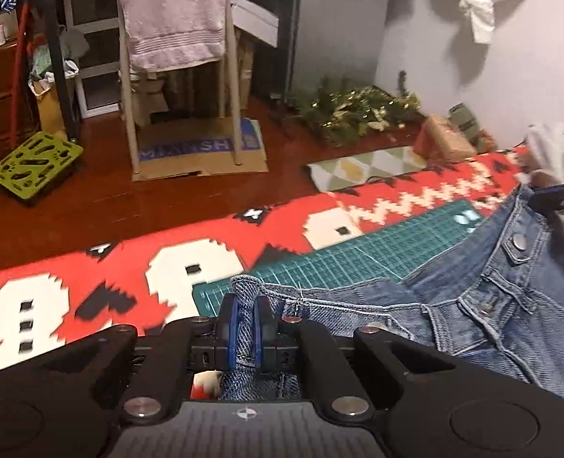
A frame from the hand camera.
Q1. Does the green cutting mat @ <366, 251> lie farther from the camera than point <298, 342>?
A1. Yes.

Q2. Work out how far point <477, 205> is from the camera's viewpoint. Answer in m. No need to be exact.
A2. 0.36 metres.

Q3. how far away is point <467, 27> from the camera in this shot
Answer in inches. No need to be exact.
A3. 47 inches.

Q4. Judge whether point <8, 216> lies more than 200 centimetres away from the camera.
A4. No.

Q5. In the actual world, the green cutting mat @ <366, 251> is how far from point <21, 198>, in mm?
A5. 1206 millimetres.

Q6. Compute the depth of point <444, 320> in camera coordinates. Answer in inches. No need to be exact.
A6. 9 inches.

